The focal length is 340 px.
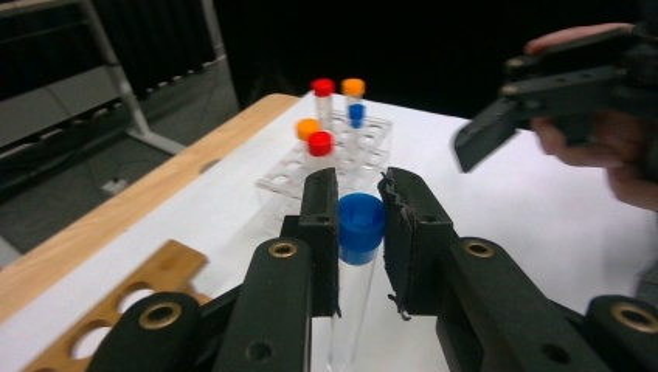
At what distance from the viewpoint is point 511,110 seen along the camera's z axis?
0.608 feet

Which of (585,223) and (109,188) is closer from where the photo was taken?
(585,223)

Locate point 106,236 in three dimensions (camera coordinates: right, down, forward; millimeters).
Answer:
(-263, 59, 396)

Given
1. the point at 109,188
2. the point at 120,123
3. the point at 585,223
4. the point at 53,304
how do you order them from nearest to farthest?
the point at 53,304, the point at 585,223, the point at 109,188, the point at 120,123

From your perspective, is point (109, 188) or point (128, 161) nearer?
point (109, 188)

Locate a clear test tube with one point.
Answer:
(354, 285)

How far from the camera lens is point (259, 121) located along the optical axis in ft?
1.945

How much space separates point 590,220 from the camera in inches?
13.66

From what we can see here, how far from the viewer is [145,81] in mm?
2095

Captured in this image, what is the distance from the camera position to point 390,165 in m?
0.445

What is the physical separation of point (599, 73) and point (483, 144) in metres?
0.062

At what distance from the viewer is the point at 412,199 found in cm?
8.2

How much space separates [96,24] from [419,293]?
1748mm

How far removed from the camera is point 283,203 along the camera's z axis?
0.344 metres

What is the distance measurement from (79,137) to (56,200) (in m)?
0.527

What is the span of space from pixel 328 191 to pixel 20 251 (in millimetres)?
1566

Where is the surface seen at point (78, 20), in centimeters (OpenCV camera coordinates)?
(-125.4, -83.1, 167.3)

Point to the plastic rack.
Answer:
(311, 165)

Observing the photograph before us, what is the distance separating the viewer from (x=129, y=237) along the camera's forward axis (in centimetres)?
36.5
